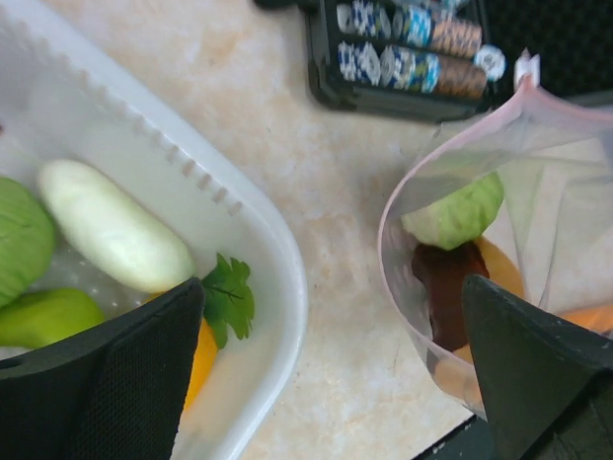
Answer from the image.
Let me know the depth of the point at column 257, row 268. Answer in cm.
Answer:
It's 27.3 centimeters away.
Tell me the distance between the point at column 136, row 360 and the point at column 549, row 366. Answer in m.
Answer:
Around 0.090 meters, point to point.
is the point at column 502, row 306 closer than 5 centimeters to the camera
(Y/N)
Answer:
N.
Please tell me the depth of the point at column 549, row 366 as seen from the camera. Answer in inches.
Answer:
3.3 inches.
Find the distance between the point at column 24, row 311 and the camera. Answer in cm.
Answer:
27.7 centimeters, roughly.
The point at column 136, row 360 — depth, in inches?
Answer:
Looks like 3.9 inches.
